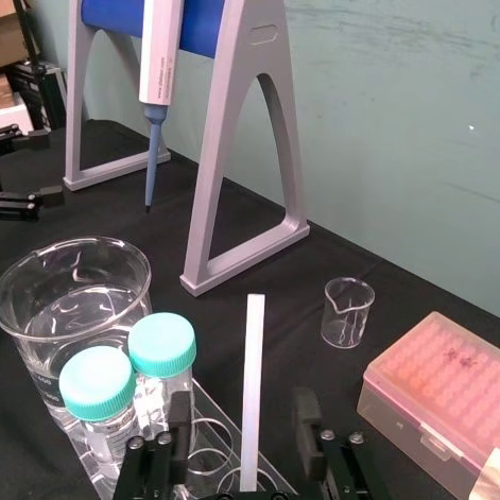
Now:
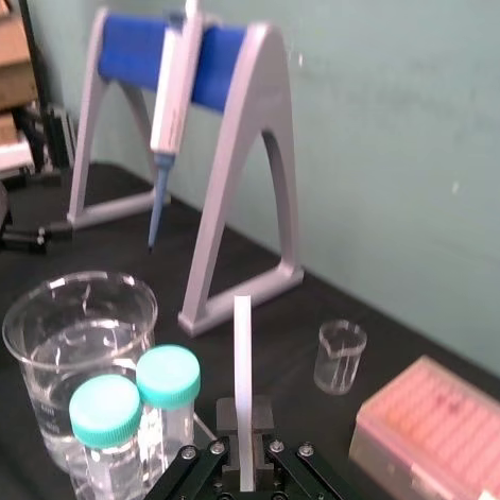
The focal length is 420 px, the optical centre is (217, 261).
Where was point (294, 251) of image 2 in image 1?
[299, 203]
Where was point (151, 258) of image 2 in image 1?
[149, 219]
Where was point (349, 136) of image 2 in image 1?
[356, 78]
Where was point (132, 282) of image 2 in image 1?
[122, 247]
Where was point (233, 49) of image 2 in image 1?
out of view
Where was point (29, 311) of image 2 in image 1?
[16, 284]
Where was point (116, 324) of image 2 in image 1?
[111, 289]
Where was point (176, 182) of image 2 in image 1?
[176, 137]
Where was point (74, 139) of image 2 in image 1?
[67, 97]
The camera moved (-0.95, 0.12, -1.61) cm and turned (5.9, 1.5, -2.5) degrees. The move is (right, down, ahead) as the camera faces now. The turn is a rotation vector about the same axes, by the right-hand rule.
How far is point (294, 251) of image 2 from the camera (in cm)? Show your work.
Same point in image 1: (299, 203)
Lens distortion: small
Without the rotation = (299, 203) rotated by (-5.9, -1.5, 2.5) degrees = (288, 250)
Disparity in x = 288 - 294 = -6 px, too small to triangulate
Depth by eye: about 47.6 cm
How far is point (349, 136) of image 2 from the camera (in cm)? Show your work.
Same point in image 1: (356, 78)
Lens distortion: small
Without the rotation = (356, 78) rotated by (-5.9, -1.5, 2.5) degrees = (346, 134)
Disparity in x = 346 - 349 = -3 px, too small to triangulate
Depth by eye: about 70.7 cm
